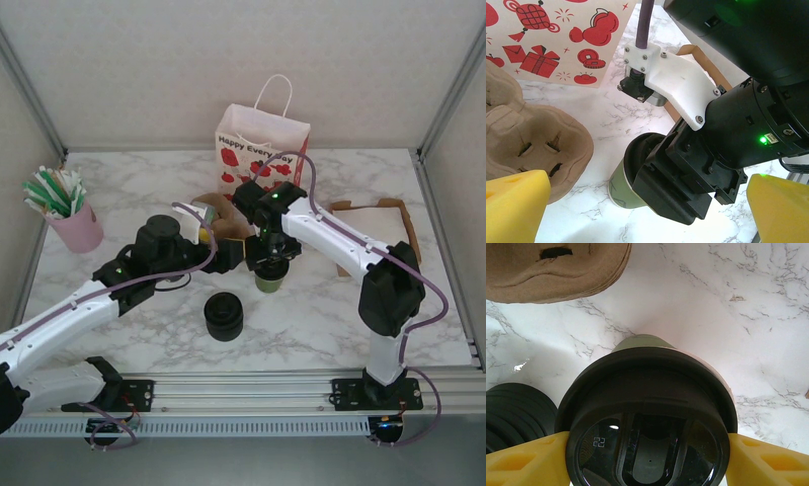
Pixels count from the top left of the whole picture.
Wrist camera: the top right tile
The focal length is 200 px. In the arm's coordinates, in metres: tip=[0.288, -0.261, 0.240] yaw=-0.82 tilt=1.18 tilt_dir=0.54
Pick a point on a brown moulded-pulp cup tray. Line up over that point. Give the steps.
Brown moulded-pulp cup tray: pixel (531, 136)
Going straight down, the gripper lands at: (571, 230)
Offset right in the image ~ -0.080 m
Offset up in the image ~ 0.097 m
Image right, in the arm's axes = (cos(yaw), sin(yaw)) = (cos(-0.82), sin(-0.82)) = (0.682, -0.731)
Image up, in the arm's axes = (-sin(yaw), cos(yaw)) = (0.731, 0.682)
Move = offset right * image right + offset up * image up = -0.080 * (0.682, -0.731) + 0.097 * (0.731, 0.682) = (0.016, 0.125) m
Target = tip + move = (0.288, -0.261) + (0.016, 0.125) = (0.304, -0.136) m
Distance to move = sqrt(0.016**2 + 0.125**2) = 0.126 m
Lined up before moving (within 0.02 m)? 0.126 >= 0.02, so no
